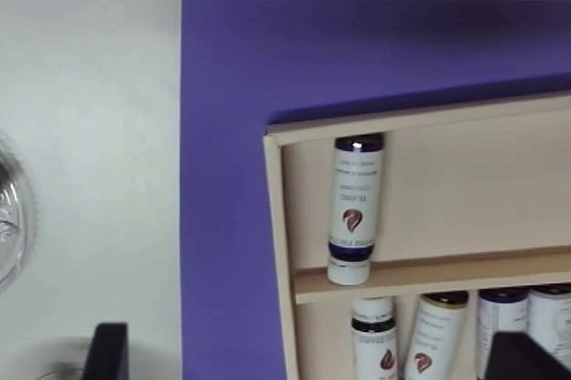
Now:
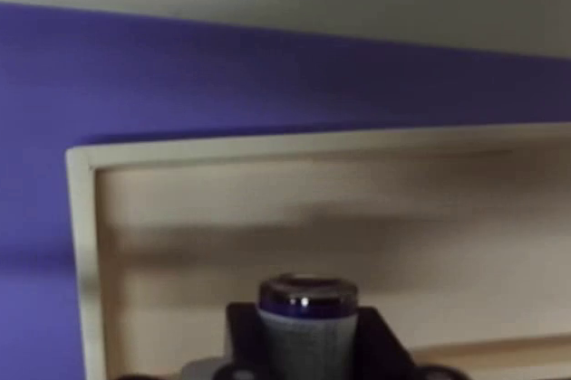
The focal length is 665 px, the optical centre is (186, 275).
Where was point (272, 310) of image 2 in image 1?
moved
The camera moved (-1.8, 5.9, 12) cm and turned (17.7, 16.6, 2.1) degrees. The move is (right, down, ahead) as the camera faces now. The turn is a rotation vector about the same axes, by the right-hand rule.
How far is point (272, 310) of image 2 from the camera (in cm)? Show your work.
In image 1: it moved, so can't triangulate
Depth ≈ 15.2 cm
